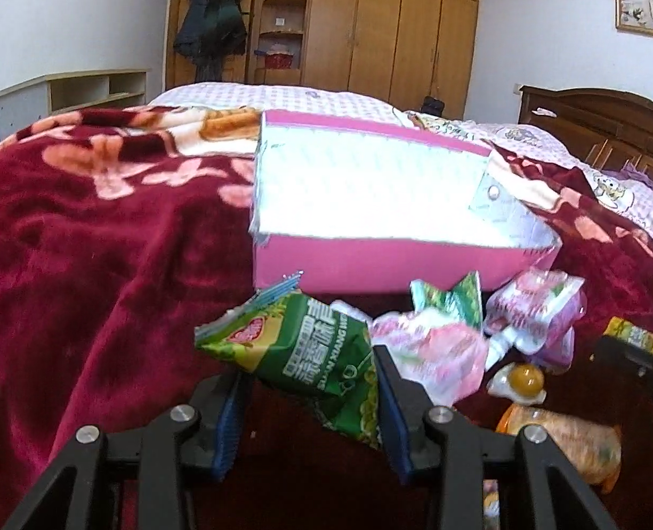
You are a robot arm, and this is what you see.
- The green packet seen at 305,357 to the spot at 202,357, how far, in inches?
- roughly 4.6 inches
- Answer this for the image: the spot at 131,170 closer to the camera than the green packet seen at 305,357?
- no
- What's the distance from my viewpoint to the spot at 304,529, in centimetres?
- roughly 10.9 centimetres
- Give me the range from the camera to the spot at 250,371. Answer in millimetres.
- roughly 86 millimetres
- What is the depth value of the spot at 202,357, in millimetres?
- roughly 181 millimetres
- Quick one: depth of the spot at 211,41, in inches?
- roughly 95.4 inches
